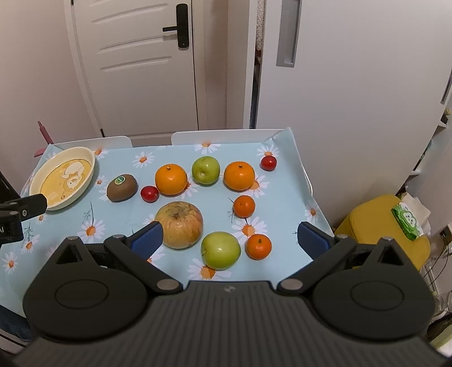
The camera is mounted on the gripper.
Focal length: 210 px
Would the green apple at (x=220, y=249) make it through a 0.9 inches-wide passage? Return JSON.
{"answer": false}

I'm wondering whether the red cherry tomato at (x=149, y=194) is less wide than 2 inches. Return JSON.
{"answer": true}

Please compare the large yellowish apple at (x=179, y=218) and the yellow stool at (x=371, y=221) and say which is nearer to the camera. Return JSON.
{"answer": "large yellowish apple"}

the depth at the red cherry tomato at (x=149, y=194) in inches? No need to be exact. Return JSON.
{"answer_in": 14}

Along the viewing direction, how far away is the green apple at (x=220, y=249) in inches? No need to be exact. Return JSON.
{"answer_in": 11}

